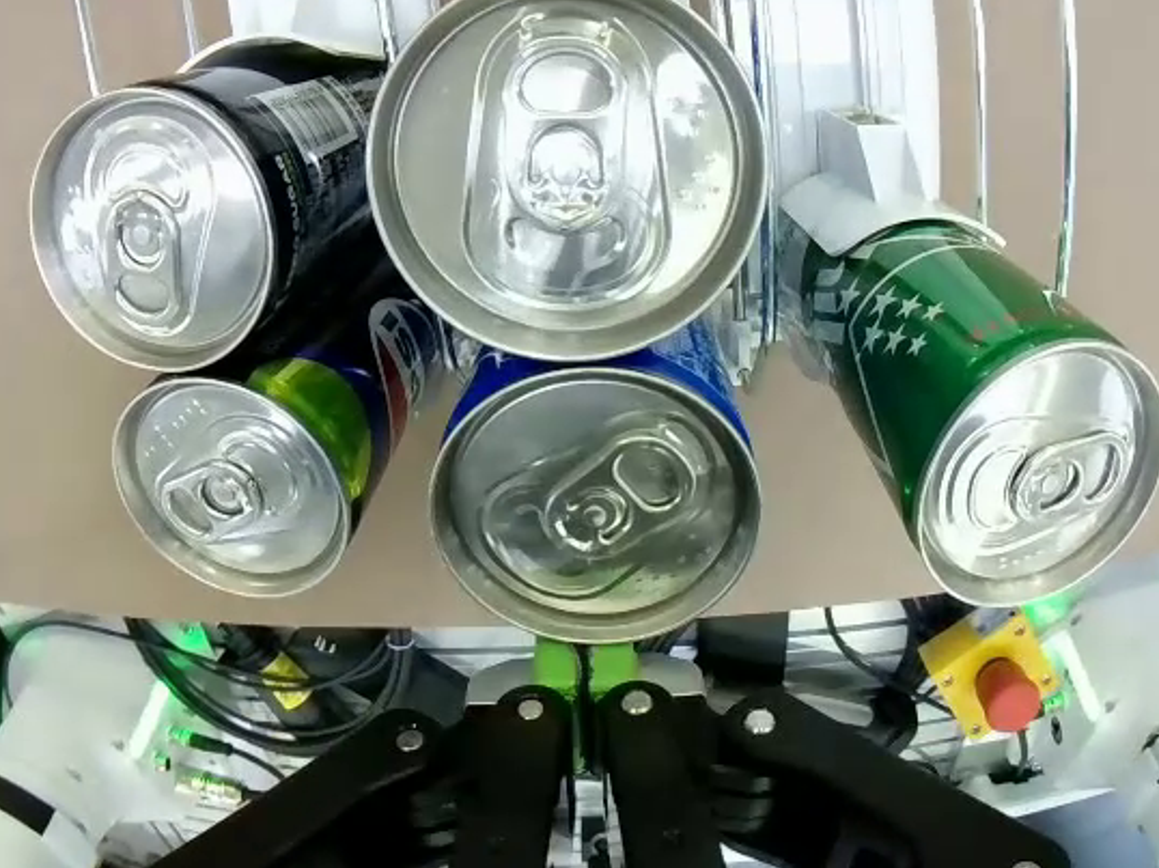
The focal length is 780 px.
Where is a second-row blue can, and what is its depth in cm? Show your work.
Location: (595, 490)
Edges: (432, 511), (754, 469)
Apparent size = sqrt((754 - 432)^2 + (511 - 469)^2) = 325 px
Physical size ≈ 5.0 cm
Depth = focal length * physical size / apparent size = 780 * 5.0 / 325 = 12.0 cm
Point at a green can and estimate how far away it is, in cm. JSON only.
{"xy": [1011, 425], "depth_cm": 10.4}
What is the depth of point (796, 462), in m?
0.273
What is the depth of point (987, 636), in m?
0.417
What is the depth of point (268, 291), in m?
0.125
